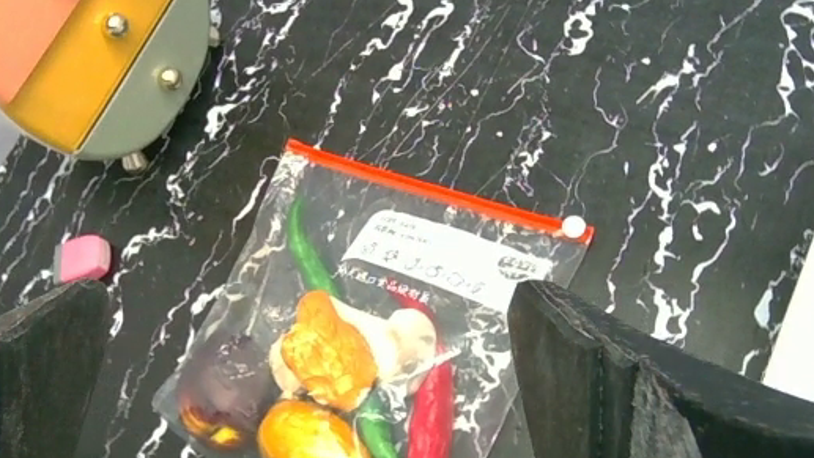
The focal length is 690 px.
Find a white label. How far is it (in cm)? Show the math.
Location: (425, 251)
Edge pixels: (439, 287), (458, 230)
Apparent span = √((458 - 439)² + (287 - 230)²) = 60 px
Real span ≈ 4.7 cm
Depth = focal length · real span / apparent span = 690 · 4.7 / 60 = 54.0 cm
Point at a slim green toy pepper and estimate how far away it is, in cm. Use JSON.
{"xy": [375, 427], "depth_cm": 46.4}
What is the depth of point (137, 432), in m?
0.56
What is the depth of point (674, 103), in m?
0.51
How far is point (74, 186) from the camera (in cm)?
71.3
